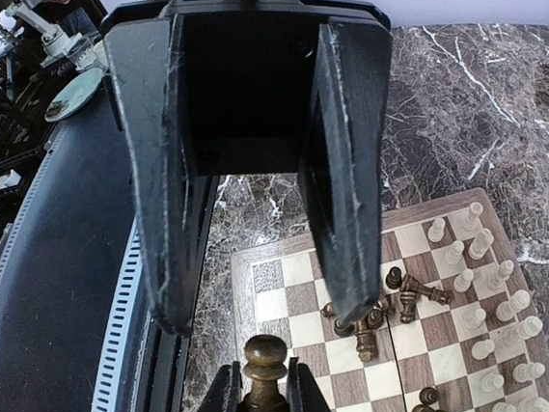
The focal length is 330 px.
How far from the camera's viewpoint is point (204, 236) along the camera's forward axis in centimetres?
40.5

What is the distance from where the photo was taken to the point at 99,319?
0.38 metres

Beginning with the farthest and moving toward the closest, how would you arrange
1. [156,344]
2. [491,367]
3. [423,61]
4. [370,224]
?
[423,61], [156,344], [491,367], [370,224]

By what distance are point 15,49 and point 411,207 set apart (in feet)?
12.30

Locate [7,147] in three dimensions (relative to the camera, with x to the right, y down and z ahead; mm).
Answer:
(-2709, -612, 2563)

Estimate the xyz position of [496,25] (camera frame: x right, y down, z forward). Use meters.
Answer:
(0.440, -0.354, 0.485)

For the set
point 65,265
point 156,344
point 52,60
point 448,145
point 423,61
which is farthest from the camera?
point 52,60

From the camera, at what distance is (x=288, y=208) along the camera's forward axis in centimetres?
39.3

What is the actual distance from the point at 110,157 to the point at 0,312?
0.36 meters

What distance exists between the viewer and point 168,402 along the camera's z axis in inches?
11.86

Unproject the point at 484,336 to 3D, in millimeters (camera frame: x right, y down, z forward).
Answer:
(186, 113, 236)

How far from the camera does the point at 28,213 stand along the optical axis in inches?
21.78

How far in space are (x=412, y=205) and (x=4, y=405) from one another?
25.57 inches

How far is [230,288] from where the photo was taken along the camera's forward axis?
357mm

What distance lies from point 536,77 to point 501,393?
473 mm

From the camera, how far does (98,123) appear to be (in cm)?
63.9

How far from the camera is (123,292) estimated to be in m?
0.39

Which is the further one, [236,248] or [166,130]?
[236,248]

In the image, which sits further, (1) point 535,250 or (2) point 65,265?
(2) point 65,265

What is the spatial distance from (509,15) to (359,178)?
79.2 centimetres

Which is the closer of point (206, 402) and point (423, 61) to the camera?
point (206, 402)

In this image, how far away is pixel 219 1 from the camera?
3.61 inches

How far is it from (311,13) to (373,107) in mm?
34
